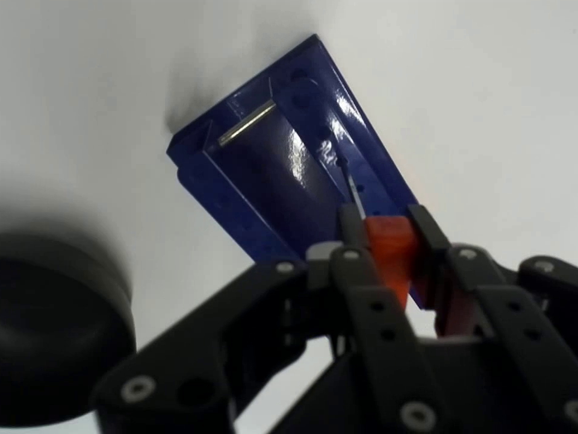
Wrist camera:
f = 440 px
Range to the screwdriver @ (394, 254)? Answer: Approximately 147 millimeters.
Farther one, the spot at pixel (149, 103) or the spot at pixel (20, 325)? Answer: It would be the spot at pixel (20, 325).
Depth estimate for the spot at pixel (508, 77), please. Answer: I'd estimate 328 millimeters.
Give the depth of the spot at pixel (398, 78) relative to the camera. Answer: That's 324 millimeters.
